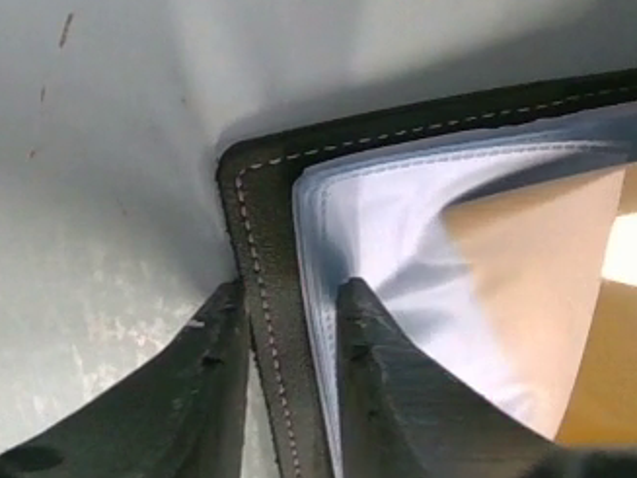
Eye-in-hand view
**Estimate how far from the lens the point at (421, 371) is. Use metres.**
0.101 m.

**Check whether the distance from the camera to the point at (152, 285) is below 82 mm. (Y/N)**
N.

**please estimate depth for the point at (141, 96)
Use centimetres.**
12.4 cm.

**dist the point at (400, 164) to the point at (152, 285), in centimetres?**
4.8 cm.

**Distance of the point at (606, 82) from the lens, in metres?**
0.147 m.

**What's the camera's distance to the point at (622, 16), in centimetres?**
14.0 cm.

